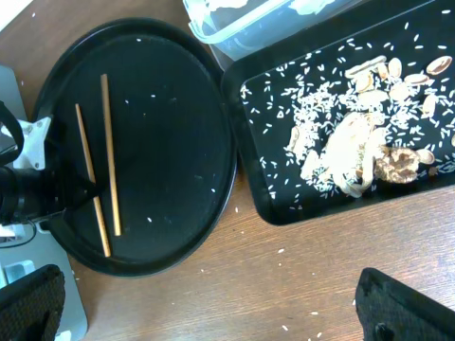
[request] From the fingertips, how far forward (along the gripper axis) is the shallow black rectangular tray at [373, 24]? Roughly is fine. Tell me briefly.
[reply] About 0.28 metres, forward only.
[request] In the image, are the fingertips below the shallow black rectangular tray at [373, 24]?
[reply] Yes.
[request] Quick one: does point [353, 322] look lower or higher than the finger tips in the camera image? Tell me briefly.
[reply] Point [353, 322] is lower in the camera image.
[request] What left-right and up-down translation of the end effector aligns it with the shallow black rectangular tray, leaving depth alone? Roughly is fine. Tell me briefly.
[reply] 0.17 metres right and 0.08 metres up.
